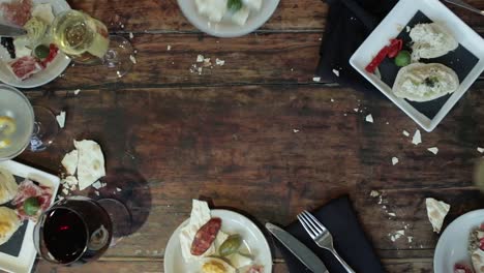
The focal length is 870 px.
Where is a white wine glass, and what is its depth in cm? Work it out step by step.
Location: (92, 43)
Edges: (54, 20), (130, 68)
Span in pixels = √((130 - 54)² + (68 - 20)²) = 90 px
True span ≈ 13.1 cm
Depth = focal length · true span / span in pixels = 870 · 13.1 / 90 = 126.6 cm
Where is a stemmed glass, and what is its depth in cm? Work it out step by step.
Location: (79, 230)
Edges: (34, 244), (128, 213)
Span in pixels = √((128 - 34)² + (244 - 213)²) = 99 px
True span ≈ 13.9 cm
Depth = focal length · true span / span in pixels = 870 · 13.9 / 99 = 122.2 cm
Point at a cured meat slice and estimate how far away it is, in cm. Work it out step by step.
Location: (31, 192)
Edges: (16, 206), (50, 188)
Span in pixels = √((50 - 16)² + (206 - 188)²) = 38 px
True span ≈ 5.8 cm
Depth = focal length · true span / span in pixels = 870 · 5.8 / 38 = 132.8 cm
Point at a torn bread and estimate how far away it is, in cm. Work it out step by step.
Location: (89, 162)
Edges: (89, 141), (89, 185)
Span in pixels = 185 - 141 = 44 px
True span ≈ 6.7 cm
Depth = focal length · true span / span in pixels = 870 · 6.7 / 44 = 132.5 cm
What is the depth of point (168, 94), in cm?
131.9
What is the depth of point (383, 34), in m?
1.275
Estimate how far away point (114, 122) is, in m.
1.323
